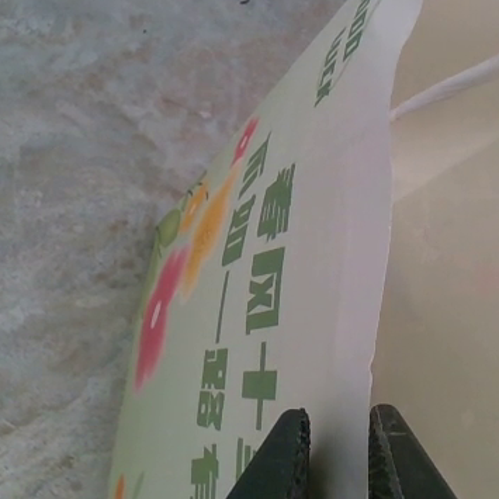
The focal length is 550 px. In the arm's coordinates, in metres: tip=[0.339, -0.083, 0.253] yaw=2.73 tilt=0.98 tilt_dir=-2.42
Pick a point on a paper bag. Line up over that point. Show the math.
Paper bag: at (364, 256)
Where the gripper would land: (90, 454)
Gap right in the image ~ -0.007 m (measured parallel to the ground, though from here the point appears right of the landing spot)
Gap up in the image ~ 0.026 m
Image right, in the arm's axes = (cos(yaw), sin(yaw)) = (cos(2.73), sin(2.73)) = (-0.916, 0.400)
Image up, in the arm's axes = (-sin(yaw), cos(yaw)) = (-0.400, -0.916)
Move = gap right * image right + gap up * image up = -0.007 * (-0.916, 0.400) + 0.026 * (-0.400, -0.916) = (-0.004, -0.027) m
Target = tip + move = (0.339, -0.083) + (-0.004, -0.027) = (0.335, -0.110) m
Length of the move = sqrt((-0.004)**2 + (-0.027)**2) = 0.027 m
Lined up before the move (within 0.02 m)? 0.027 >= 0.02, so no
